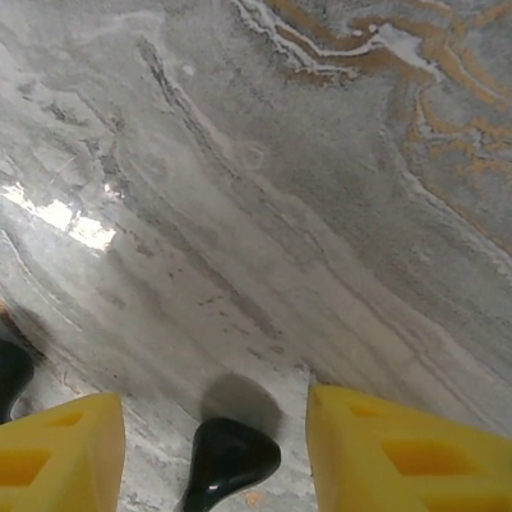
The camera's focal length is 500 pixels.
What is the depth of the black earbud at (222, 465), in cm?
8.8
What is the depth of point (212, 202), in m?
0.085
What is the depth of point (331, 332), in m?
0.088
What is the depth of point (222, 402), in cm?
9.7
